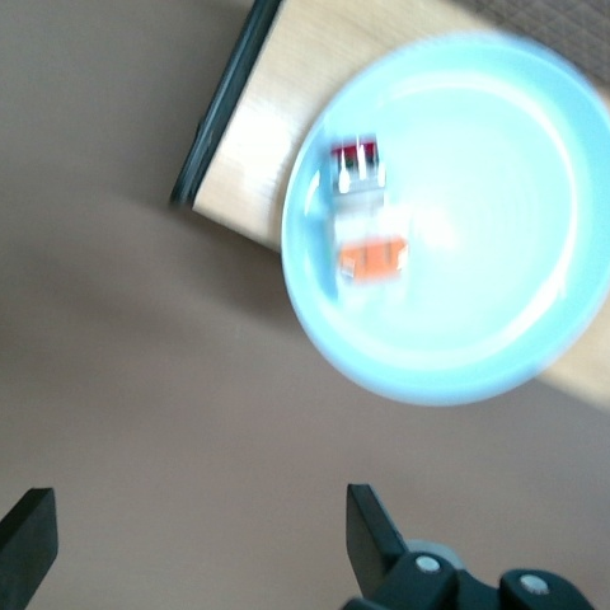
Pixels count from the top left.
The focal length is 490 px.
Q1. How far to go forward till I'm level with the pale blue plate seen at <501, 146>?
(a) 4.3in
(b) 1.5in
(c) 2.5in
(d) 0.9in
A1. (a) 4.3in

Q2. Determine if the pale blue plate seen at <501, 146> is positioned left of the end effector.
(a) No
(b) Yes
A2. (a) No

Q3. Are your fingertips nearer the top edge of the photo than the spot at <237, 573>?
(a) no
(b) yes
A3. (b) yes

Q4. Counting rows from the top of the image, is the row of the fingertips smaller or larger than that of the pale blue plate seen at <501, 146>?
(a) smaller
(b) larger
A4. (b) larger

